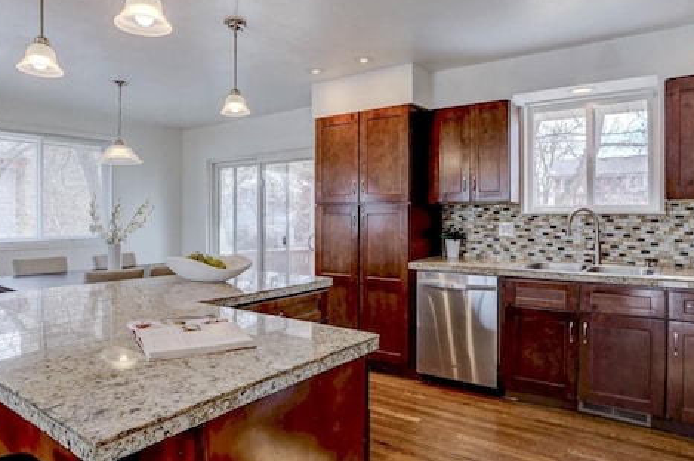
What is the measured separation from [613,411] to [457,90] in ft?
8.28

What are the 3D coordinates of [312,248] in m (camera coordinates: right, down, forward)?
(-0.38, 0.20, 5.24)

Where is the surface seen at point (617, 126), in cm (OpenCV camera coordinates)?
(195, -75, 351)

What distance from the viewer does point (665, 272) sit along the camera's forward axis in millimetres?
3124

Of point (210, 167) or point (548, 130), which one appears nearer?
point (548, 130)

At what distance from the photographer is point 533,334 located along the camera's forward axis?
3251mm

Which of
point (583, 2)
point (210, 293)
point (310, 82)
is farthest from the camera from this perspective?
point (310, 82)

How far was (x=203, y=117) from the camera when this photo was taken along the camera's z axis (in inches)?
222

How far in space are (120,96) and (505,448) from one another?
4433mm

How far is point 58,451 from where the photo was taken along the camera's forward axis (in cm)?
134

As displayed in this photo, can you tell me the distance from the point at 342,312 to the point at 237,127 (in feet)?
9.76

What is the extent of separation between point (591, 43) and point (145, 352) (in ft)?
11.3

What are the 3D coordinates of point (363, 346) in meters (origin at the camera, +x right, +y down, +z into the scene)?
(0.05, 0.34, 1.40)

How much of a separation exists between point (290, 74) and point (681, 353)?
132 inches

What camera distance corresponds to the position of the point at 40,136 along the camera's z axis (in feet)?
16.5

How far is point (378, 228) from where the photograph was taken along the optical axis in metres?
3.87

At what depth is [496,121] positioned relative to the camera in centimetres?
361

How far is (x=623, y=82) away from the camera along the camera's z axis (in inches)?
129

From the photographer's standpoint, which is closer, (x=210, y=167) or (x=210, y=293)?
(x=210, y=293)

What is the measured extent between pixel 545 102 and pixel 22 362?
12.2 feet

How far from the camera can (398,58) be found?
361cm

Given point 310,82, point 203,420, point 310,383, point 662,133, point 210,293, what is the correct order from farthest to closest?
1. point 310,82
2. point 662,133
3. point 210,293
4. point 310,383
5. point 203,420

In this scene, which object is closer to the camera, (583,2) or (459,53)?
(583,2)
